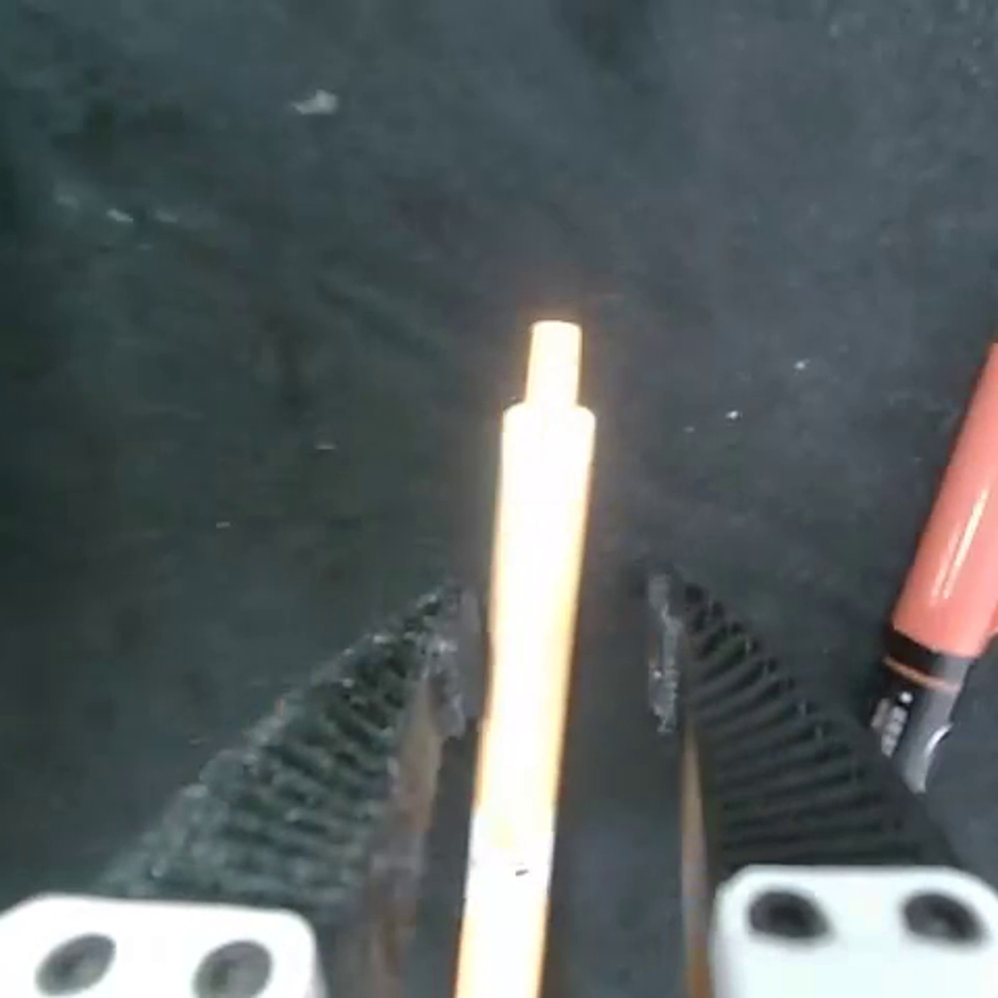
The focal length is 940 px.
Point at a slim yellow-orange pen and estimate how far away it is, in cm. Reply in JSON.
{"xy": [535, 522], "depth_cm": 11.9}
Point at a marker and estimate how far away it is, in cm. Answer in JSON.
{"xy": [988, 522], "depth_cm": 12.1}
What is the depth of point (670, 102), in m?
0.112
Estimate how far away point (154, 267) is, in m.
0.113
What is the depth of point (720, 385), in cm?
12.1
